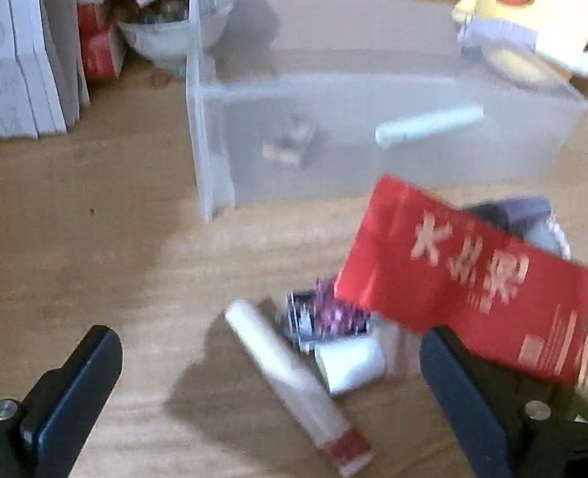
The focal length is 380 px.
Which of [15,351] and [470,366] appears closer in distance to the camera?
[470,366]

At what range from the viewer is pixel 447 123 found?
191 millimetres

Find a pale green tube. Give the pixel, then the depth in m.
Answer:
(430, 124), 0.189 m

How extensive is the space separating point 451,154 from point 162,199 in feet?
0.568

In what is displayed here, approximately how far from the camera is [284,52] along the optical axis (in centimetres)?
29.4

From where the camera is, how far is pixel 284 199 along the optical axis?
0.216 meters

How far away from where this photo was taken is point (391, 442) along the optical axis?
0.452 ft

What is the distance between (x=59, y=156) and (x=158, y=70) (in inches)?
5.04

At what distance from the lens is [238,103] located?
153mm

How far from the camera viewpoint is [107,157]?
233 millimetres

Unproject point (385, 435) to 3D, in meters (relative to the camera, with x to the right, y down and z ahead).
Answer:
(0.038, 0.081, 0.139)

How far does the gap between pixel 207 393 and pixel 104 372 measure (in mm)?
62

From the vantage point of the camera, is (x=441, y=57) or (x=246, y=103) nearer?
(x=246, y=103)

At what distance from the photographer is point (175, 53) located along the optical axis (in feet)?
0.932

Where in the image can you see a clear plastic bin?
[208, 145]

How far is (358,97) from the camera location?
165 mm

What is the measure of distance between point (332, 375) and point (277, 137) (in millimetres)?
108

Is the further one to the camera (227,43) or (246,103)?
(227,43)

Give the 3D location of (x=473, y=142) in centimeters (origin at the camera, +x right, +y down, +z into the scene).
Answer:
(10.9, -5.7, 20.8)
